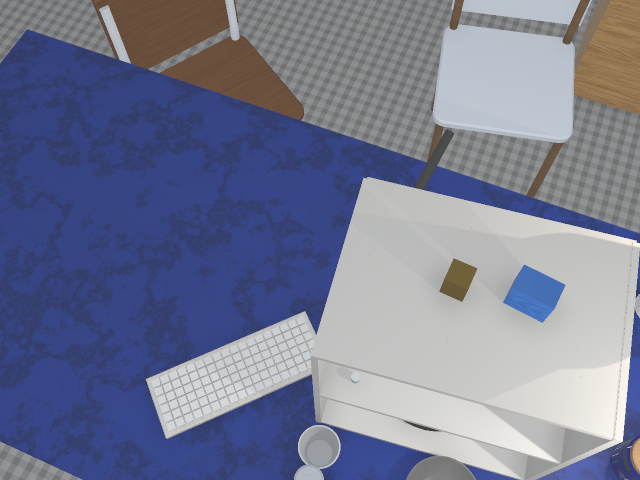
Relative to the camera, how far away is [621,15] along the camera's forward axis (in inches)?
92.28

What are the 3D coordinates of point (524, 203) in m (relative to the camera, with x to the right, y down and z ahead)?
(0.476, -0.085, 1.580)

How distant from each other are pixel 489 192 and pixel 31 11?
7.696ft

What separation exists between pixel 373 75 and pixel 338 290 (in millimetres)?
1978

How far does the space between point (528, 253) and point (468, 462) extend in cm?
51.4

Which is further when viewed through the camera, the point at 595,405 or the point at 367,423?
the point at 367,423

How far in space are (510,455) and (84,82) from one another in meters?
1.349

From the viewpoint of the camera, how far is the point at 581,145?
2646 millimetres

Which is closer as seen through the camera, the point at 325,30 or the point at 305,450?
the point at 305,450

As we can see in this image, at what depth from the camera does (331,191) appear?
1.599 metres

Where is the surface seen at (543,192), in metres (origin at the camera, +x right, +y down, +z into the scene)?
(0.841, -0.179, 2.556)

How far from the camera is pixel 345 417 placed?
1359 mm

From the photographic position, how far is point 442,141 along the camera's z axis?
1515 millimetres

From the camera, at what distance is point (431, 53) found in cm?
285.5

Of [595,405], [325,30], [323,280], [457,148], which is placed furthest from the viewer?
[325,30]

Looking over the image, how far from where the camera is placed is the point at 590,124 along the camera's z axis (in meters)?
2.689

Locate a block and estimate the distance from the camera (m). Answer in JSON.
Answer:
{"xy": [534, 293], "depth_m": 0.922}

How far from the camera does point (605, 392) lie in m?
0.920

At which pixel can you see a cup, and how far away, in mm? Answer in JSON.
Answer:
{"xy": [319, 446], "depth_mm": 1341}
